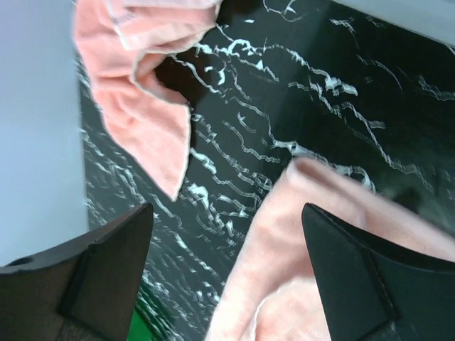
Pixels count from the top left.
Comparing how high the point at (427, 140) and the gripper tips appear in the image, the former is higher.
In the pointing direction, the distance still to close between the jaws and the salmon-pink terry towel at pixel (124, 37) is 24.4 cm.
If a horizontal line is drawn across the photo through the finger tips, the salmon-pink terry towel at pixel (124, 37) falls above it.
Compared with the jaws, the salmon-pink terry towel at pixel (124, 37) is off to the left.
